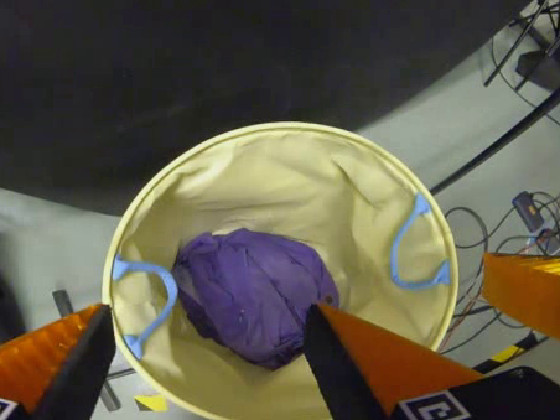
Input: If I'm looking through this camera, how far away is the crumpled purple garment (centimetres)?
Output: 55 cm
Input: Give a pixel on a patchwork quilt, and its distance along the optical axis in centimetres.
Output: I can't spot any patchwork quilt.
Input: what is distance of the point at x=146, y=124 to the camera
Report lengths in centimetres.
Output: 51 cm
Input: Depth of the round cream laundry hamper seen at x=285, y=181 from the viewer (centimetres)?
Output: 51 cm
